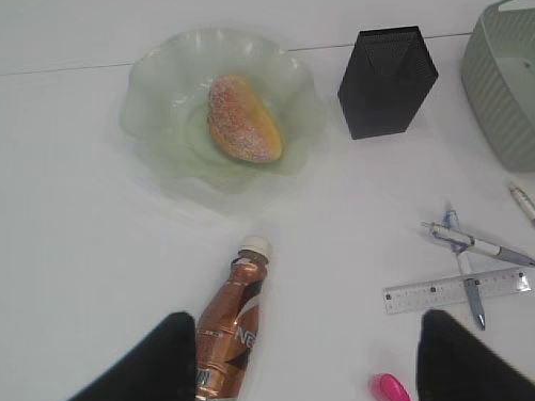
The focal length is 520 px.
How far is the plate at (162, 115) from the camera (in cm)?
56.2
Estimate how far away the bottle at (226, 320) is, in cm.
47.4
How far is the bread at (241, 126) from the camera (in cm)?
58.0
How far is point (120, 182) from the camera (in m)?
0.578
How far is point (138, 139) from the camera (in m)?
0.552
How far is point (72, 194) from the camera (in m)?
0.564
